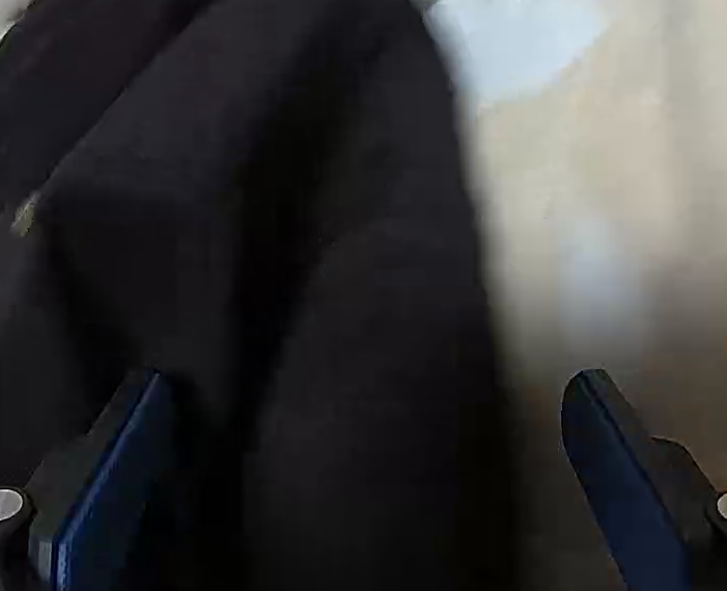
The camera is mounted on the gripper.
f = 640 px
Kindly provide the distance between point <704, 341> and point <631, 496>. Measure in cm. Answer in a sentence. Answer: In the real scene, point <704, 341> and point <631, 496> are separated by 4.7 cm, point to point.
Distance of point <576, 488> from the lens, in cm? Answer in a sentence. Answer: From where the picture was taken, point <576, 488> is about 12.8 cm away.
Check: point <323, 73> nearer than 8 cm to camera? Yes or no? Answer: No.
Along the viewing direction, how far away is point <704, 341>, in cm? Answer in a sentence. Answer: The range from the camera to point <704, 341> is 11.5 cm.
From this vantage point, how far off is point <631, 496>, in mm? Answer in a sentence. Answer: From the lens, point <631, 496> is about 84 mm away.
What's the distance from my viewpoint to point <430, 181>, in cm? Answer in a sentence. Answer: From the lens, point <430, 181> is about 16.0 cm away.
